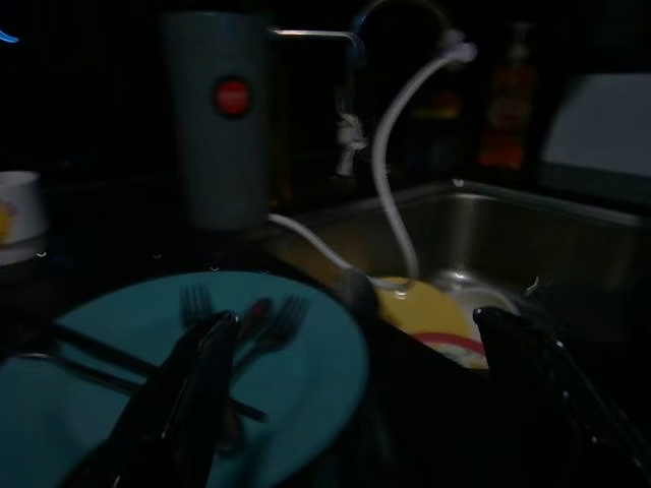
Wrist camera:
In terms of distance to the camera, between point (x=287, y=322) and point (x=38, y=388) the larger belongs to point (x=287, y=322).
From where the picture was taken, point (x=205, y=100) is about 45.0cm away.
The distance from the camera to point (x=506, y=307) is 74.9cm.
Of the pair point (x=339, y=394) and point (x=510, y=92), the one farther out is point (x=510, y=92).
